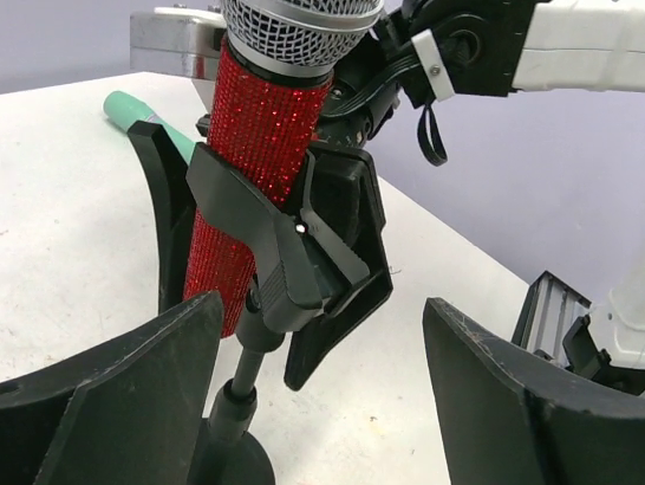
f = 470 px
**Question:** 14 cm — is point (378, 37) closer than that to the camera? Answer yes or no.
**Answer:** no

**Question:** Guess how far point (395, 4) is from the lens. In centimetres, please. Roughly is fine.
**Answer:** That's 73 cm.

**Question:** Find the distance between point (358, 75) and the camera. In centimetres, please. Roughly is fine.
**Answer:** 27 cm from the camera.

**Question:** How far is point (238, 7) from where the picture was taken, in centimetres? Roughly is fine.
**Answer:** I'd say 14 cm.

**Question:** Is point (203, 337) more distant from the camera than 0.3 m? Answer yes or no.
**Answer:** no

